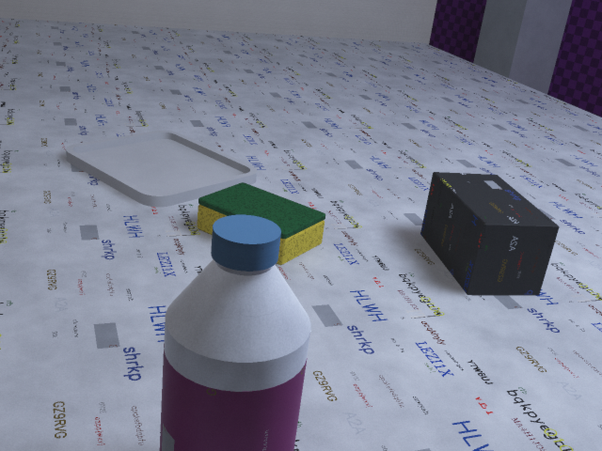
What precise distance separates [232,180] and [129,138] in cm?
16.9

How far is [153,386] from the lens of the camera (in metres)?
0.438

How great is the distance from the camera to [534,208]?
613 millimetres

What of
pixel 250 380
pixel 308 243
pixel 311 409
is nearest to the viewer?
pixel 250 380

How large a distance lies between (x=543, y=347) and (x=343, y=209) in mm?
270

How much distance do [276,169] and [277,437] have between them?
1.740 feet

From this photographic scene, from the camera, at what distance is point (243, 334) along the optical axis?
29.6 cm

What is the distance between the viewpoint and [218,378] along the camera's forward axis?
0.297 meters

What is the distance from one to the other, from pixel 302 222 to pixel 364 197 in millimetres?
175

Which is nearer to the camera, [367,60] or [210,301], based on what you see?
[210,301]

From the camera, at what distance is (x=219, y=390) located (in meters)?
0.299

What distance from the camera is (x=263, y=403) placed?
0.307 metres

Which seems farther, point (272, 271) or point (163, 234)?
point (163, 234)

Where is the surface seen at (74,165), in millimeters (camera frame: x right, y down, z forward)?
(-248, -65, 762)

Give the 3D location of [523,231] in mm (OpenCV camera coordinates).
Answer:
(184, 5, 577)

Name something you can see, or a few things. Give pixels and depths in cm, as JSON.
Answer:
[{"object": "sponge", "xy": [271, 207], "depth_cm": 64.0}, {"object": "box", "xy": [487, 234], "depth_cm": 57.2}]

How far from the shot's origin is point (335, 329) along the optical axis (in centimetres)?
52.3

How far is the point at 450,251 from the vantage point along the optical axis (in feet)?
2.068
